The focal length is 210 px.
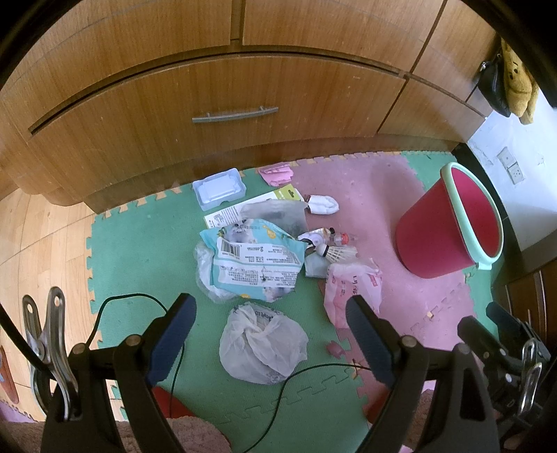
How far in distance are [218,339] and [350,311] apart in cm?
35.7

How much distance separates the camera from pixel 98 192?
38.9cm

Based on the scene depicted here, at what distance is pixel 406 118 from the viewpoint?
0.457 meters

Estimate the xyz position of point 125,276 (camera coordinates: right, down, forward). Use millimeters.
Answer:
(-332, 88, 408)

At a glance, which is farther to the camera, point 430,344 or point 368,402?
point 430,344

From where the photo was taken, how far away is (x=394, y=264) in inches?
19.49

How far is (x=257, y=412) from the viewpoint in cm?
33.4

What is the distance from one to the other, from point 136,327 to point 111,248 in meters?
0.206

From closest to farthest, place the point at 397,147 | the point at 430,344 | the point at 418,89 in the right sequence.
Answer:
the point at 418,89, the point at 430,344, the point at 397,147

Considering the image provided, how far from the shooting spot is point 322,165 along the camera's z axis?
0.589m

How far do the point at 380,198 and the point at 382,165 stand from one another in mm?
152

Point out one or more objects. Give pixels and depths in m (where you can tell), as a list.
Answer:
- clear plastic tray [219,188]
- shuttlecock [336,253]: 0.432 m
- wooden drawers [208,104]: 0.295 m
- foam mat [146,239]: 0.447 m
- blue printed pouch [256,264]: 0.377 m
- crumpled white plastic bag [263,343]: 0.354 m

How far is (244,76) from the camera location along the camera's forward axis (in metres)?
0.266

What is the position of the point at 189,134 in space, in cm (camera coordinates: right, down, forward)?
(-14.7, -19.0, 34.0)

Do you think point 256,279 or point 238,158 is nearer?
point 256,279

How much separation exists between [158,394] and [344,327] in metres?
0.405

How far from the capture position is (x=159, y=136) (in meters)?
0.315

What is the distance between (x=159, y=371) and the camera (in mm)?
66
